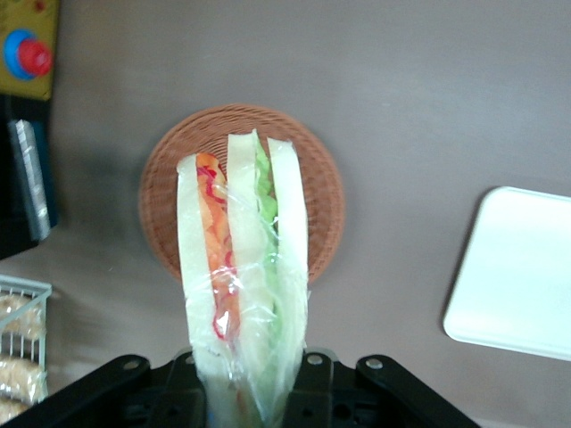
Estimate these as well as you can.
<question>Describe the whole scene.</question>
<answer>A black gripper at the bottom edge is at a sandwich in clear wrap, which lies over a round brown woven item on a grey surface. A pale rectangular tray-like item is on the right. On the left are a white wire basket holding wrapped items and a yellow and black object with a red button-like part.</answer>
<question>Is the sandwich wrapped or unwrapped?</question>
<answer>Wrapped in clear plastic</answer>
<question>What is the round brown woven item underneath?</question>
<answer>It is under the upper part of the wrapped sandwich.</answer>
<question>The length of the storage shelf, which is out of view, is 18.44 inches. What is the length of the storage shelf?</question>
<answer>The storage shelf is 18.44 inches long.</answer>
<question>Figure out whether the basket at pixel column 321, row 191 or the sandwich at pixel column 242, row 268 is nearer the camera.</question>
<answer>the sandwich</answer>
